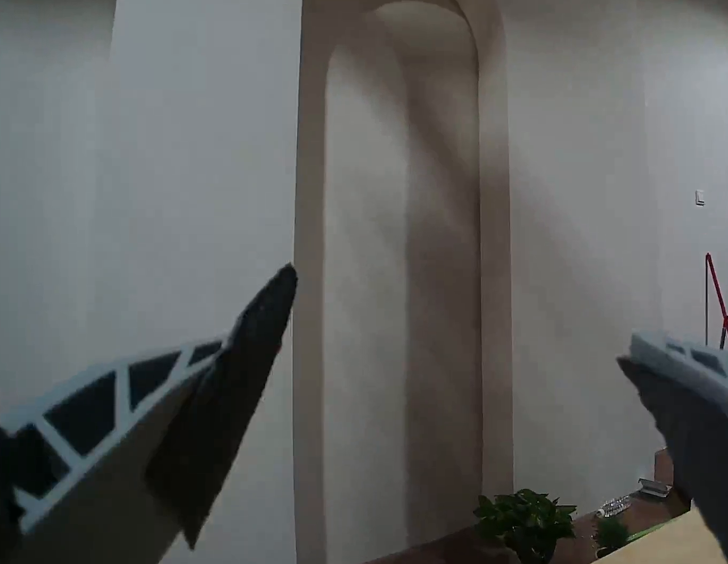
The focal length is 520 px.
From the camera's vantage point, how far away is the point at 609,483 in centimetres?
210.4

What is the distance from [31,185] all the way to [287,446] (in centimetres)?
97.5

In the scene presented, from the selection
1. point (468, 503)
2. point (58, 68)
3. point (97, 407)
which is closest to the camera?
point (97, 407)

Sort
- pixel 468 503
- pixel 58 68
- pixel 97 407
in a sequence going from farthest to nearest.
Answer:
1. pixel 468 503
2. pixel 58 68
3. pixel 97 407

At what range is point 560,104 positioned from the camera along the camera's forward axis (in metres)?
1.926

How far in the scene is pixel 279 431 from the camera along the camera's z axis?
4.957ft

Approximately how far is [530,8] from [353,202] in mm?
1063

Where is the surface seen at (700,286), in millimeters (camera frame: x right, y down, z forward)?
(1896, 74, 2691)

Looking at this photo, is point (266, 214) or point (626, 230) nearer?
point (266, 214)

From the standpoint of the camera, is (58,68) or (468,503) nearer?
(58,68)

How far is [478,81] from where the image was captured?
6.418ft

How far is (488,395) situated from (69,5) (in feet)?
6.130

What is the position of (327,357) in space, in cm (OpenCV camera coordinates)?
(-12.1, 24.8, 175.2)

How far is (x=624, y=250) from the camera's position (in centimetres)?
212.2

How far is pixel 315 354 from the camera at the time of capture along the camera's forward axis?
5.685 feet

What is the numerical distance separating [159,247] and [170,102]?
37.0cm

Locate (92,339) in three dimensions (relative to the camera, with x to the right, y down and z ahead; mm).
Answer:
(-649, 144, 1296)

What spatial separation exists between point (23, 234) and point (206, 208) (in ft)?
1.601

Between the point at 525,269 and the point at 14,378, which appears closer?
the point at 14,378

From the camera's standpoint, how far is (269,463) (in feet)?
4.929

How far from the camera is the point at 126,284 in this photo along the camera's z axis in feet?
4.332

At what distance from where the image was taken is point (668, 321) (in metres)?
2.557

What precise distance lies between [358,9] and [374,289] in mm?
990
